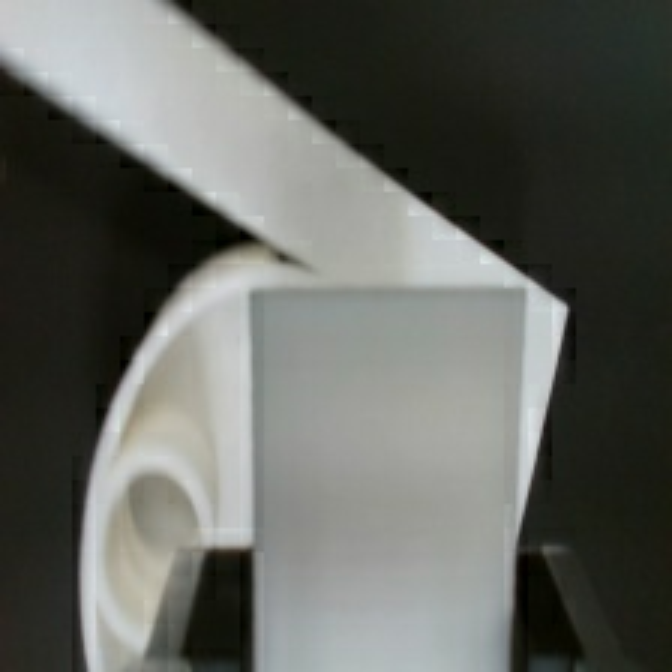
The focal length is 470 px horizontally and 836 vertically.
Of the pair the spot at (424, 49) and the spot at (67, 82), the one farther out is the spot at (424, 49).
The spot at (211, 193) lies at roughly 0.12 m from the camera.
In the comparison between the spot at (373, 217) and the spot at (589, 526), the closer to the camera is the spot at (373, 217).
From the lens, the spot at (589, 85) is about 0.16 m away.
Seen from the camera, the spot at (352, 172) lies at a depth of 0.12 m.
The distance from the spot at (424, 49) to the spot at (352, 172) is 0.05 m.
